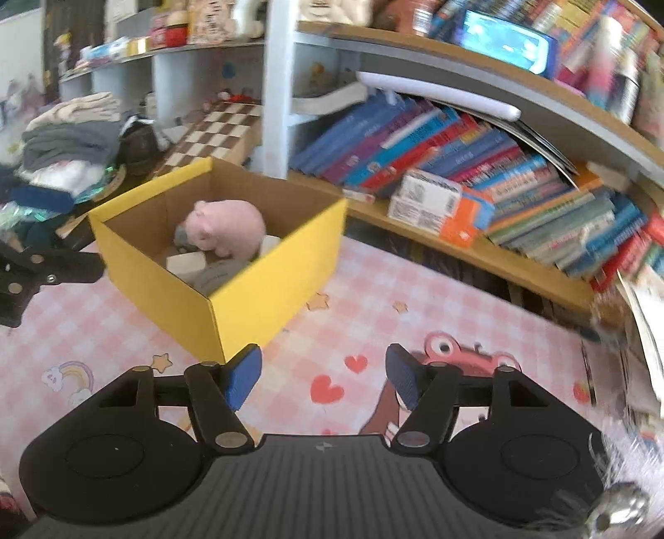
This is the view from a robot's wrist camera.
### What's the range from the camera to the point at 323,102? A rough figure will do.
~43 cm

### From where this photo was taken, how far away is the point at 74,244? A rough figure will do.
~41 cm

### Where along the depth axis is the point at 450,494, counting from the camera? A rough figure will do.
~4 cm

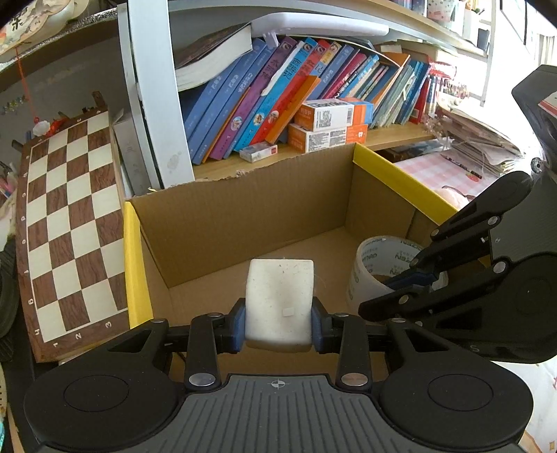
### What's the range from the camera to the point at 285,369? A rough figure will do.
~21 cm

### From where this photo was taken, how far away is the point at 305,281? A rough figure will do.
~14 cm

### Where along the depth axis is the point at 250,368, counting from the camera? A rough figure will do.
~20 cm

